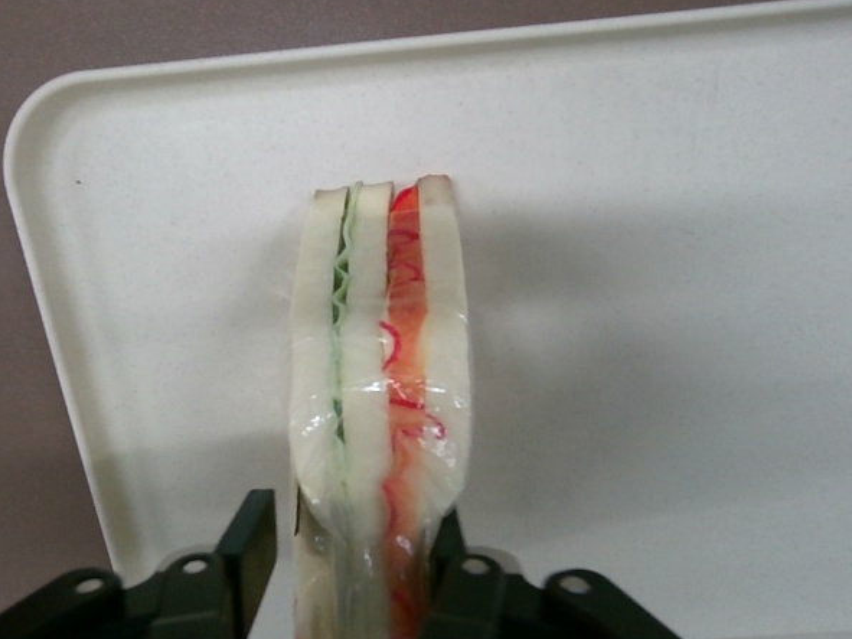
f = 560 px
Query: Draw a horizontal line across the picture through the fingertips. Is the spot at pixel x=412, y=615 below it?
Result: yes
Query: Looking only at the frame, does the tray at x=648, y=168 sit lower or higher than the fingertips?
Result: higher
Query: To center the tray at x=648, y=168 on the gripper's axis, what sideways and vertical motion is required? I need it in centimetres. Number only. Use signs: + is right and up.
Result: [9.8, 10.4]
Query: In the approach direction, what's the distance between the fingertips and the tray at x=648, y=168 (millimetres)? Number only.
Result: 41
